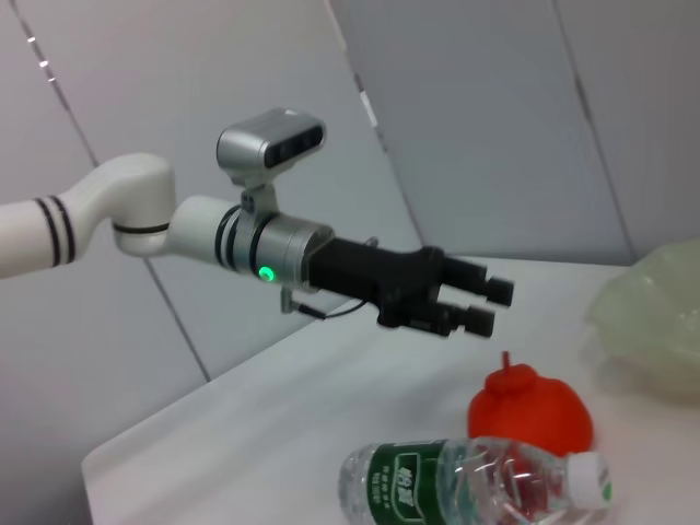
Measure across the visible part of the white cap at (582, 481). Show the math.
Physical size ≈ 2.2 cm
Edges: (568, 484), (609, 478)
Size in the image = sqrt((609 - 568)^2 + (484 - 478)^2) = 41 px
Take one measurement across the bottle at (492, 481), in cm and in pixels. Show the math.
Physical size ≈ 17.1 cm
Edges: (339, 481), (609, 481)
Size in the image = 609 - 339 = 270 px
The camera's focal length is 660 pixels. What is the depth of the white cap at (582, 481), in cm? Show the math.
Distance from the camera = focal length * physical size / size in the image = 660 * 2.2 / 41 = 35.4 cm
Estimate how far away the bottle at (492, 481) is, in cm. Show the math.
Distance from the camera = focal length * physical size / size in the image = 660 * 17.1 / 270 = 41.8 cm
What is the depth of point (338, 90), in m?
0.999
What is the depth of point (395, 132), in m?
1.012
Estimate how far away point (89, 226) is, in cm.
52.9
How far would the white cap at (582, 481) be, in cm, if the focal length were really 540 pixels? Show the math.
Distance from the camera = focal length * physical size / size in the image = 540 * 2.2 / 41 = 29.0 cm
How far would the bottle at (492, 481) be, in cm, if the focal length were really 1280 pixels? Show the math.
Distance from the camera = focal length * physical size / size in the image = 1280 * 17.1 / 270 = 81.1 cm
